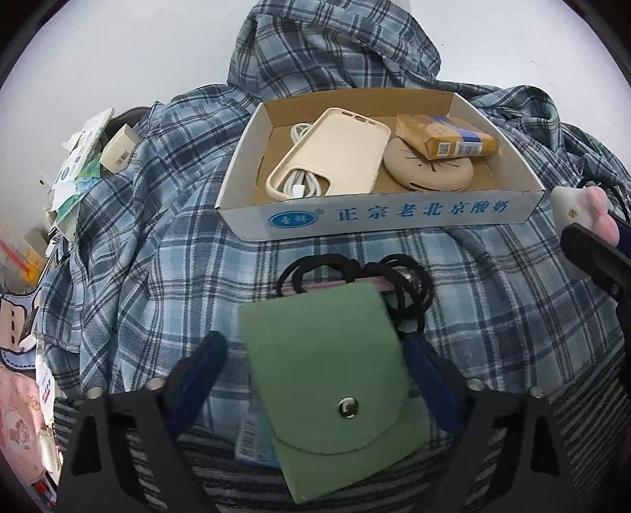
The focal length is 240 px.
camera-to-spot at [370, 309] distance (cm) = 11.0
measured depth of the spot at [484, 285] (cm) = 12.9
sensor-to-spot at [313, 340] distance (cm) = 9.9
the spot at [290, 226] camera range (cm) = 15.7
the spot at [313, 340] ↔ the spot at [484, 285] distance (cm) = 11.6
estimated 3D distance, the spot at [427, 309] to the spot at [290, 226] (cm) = 10.0
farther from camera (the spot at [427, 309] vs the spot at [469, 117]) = spot at [469, 117]
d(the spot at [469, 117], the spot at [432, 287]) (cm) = 21.1
